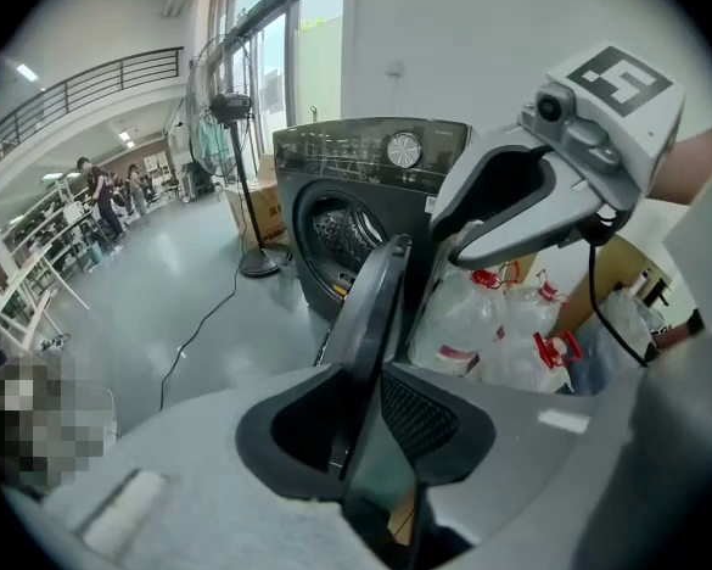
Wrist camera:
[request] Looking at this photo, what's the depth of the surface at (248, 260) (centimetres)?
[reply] roughly 124.3 centimetres
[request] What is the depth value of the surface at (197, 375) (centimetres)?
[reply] roughly 68.1 centimetres
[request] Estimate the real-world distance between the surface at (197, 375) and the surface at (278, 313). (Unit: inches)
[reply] roughly 20.7 inches
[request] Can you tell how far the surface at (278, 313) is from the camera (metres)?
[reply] roughly 0.977 metres
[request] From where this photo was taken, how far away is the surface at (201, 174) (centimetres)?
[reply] roughly 239.7 centimetres
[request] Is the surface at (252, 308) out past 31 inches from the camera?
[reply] yep
